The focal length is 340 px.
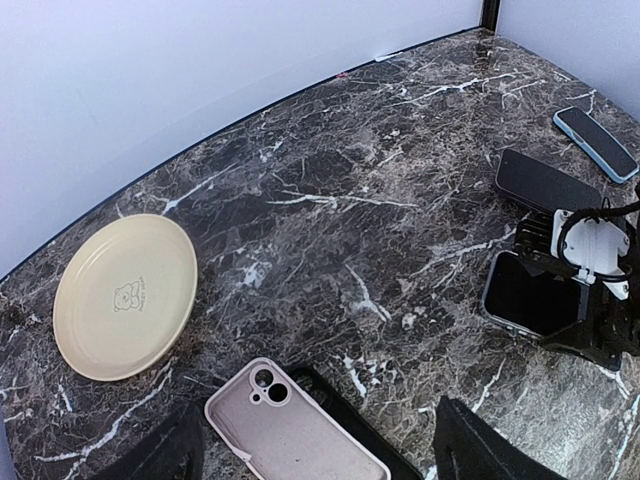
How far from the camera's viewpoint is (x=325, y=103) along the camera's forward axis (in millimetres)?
490

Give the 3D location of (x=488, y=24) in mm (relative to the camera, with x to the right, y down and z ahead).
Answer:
(430, -529, 644)

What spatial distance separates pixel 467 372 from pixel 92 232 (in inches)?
19.18

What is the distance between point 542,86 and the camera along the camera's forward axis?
0.47m

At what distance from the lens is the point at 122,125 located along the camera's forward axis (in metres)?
0.41

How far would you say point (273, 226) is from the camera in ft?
1.24

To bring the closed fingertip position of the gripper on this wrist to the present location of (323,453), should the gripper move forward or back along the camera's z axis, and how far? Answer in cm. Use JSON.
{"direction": "forward", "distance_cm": 14.0}

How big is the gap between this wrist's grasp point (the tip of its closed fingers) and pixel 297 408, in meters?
0.18

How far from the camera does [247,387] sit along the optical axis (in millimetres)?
267

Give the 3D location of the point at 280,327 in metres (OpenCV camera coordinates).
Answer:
(-0.029, 0.080, 0.312)

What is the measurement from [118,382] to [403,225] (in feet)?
1.13

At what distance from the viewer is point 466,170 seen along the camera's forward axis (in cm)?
38.5

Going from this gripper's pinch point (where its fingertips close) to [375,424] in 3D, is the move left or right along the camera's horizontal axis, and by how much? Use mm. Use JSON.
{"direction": "right", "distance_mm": 50}

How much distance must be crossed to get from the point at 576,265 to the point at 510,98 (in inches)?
15.74

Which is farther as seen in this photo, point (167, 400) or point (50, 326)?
point (50, 326)

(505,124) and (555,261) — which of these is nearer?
(555,261)

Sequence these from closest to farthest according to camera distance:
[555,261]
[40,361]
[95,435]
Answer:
1. [555,261]
2. [95,435]
3. [40,361]

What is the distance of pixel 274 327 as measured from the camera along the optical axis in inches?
12.32

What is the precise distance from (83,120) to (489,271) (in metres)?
0.52

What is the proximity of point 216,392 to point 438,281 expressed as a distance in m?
0.23

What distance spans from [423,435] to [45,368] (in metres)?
0.42

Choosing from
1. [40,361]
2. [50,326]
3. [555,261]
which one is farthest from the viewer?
[50,326]

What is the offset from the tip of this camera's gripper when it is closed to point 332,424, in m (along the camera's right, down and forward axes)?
(0.014, 0.090, 0.152)

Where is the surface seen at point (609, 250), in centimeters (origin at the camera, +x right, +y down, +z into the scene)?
(20.3, 0.6, 17.3)

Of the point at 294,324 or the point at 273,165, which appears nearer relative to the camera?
the point at 294,324

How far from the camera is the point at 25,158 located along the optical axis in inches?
13.55

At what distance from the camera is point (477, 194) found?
0.36m
